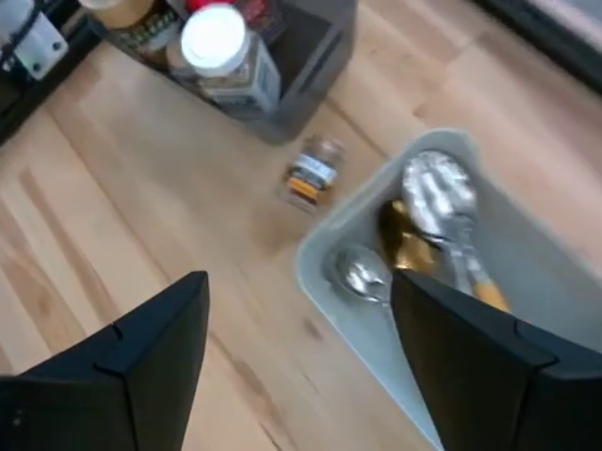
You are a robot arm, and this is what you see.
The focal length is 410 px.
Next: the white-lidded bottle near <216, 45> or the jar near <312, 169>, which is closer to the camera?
The white-lidded bottle.
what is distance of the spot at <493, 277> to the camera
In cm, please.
30.9 cm.
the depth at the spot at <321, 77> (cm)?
32.3 cm.
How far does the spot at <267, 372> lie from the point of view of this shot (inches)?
13.2 in.
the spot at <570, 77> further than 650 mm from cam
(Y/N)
N.
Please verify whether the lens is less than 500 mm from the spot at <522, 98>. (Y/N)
Y.
